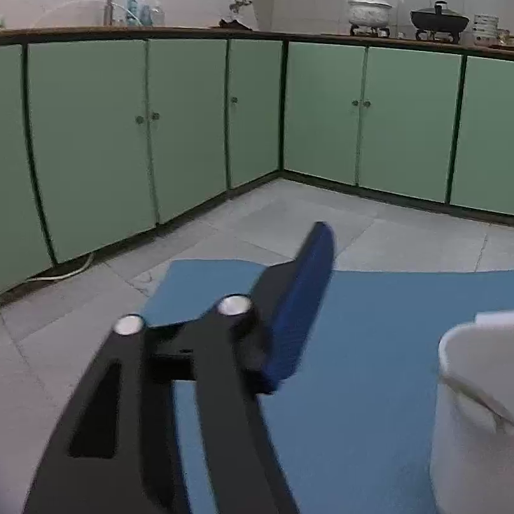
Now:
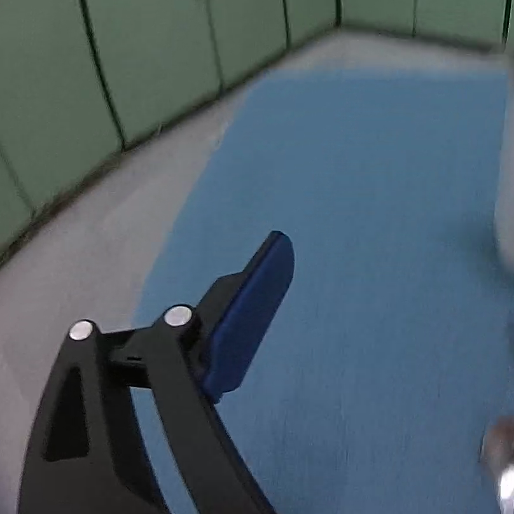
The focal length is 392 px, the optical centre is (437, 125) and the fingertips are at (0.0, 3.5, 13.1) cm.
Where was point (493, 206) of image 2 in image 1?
[429, 456]
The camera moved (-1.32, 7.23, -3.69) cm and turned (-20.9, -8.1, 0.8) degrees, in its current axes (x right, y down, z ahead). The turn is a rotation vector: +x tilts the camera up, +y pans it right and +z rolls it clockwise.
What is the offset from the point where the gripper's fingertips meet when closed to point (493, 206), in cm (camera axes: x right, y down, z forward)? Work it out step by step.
Same point in image 1: (429, 456)
Lens distortion: too large to triangulate
Estimated depth ≈ 28.9 cm
Right of the camera = (x - centre x) × depth / focal length = (493 - 437) × 28.9 / 392 = 4.1 cm
Down from the camera = (y - centre y) × depth / focal length = (206 - 125) × 28.9 / 392 = 6.0 cm
Offset = (right, down, depth) - fingertips = (4.1, 6.0, 28.9) - (0.0, 3.5, 13.1) = (4.1, 2.5, 15.8) cm
Between the fingers? no
